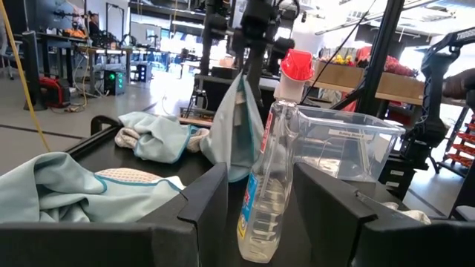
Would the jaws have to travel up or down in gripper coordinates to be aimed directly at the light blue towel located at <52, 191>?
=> down
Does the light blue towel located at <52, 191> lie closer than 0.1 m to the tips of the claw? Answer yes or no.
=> no
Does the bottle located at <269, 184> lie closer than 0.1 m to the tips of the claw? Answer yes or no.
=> no
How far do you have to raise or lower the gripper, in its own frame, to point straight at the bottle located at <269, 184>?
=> down 0.091 m
